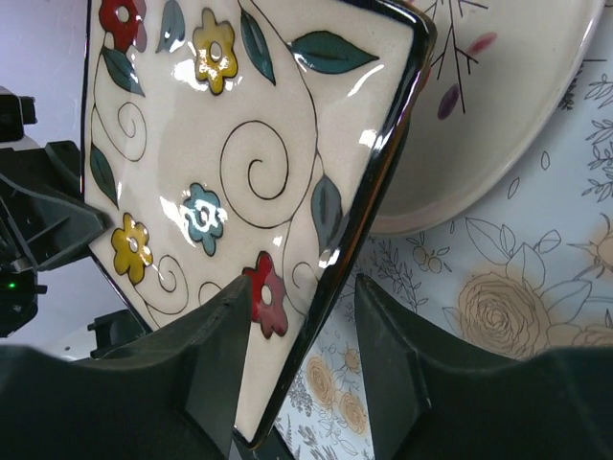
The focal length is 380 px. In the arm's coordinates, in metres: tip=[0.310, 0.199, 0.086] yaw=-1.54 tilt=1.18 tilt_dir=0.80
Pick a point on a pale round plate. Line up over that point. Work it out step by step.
Pale round plate: at (508, 59)
Where the gripper would land: (303, 282)
Error right in the picture ≈ 0.039 m
Error up in the picture ≈ 0.084 m
Picture right, in the arm's axes = (cos(yaw), sin(yaw)) = (cos(-1.54), sin(-1.54)) = (0.031, -1.000)
Picture up, in the arm's axes = (-sin(yaw), cos(yaw)) = (1.000, 0.031)
Move = error right · picture right + error up · picture up = 0.039 · (0.031, -1.000) + 0.084 · (1.000, 0.031) = (0.085, -0.036) m
Goal = tip + move = (0.310, 0.199) + (0.085, -0.036) = (0.395, 0.163) m
Distance to move = √(0.085² + (-0.036)²) = 0.092 m
Lined up to begin with (within 0.02 m)? 0.092 ≥ 0.02, so no
